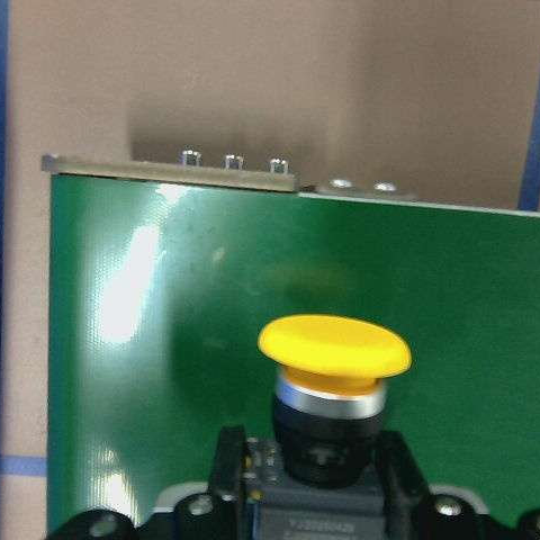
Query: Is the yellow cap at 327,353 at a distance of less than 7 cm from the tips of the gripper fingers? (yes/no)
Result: yes
